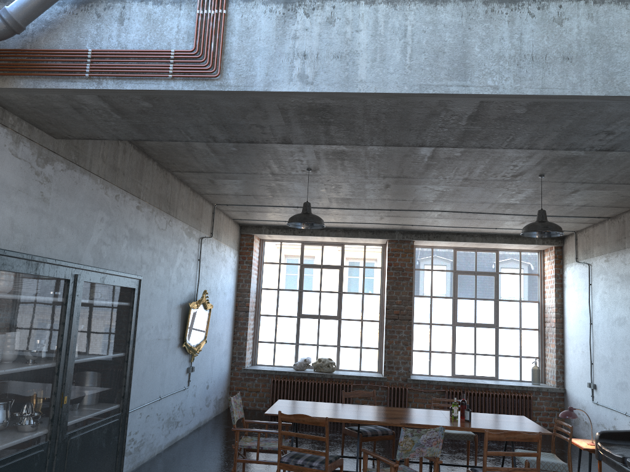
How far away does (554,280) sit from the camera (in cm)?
1129

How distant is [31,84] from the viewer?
3703 mm

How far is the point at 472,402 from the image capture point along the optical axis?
35.6 feet

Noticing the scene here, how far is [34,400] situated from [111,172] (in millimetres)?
2832

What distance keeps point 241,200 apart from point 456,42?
20.5 feet

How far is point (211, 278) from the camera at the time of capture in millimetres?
9841

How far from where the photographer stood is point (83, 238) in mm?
5359

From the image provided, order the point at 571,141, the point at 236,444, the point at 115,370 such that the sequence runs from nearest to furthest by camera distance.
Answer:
the point at 571,141, the point at 115,370, the point at 236,444

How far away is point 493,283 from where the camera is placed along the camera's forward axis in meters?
12.1

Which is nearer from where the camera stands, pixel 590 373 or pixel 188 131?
pixel 188 131

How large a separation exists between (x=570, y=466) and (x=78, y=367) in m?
5.13

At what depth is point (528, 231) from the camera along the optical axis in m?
6.66

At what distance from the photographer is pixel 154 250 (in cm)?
714

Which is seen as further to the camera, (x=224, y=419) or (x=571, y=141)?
(x=224, y=419)

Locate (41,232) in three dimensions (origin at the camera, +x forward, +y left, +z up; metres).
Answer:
(4.66, 2.33, 0.03)

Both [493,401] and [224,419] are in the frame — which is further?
[493,401]

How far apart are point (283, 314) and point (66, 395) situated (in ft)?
27.9

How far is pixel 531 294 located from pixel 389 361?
3.57m

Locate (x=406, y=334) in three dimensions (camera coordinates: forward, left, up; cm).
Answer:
(1137, -192, -206)

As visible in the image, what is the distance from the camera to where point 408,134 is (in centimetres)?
423

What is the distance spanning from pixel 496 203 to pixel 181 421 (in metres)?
5.99

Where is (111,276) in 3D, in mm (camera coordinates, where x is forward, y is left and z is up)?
(4703, 1753, -347)

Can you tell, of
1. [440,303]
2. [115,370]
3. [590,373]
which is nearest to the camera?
[115,370]
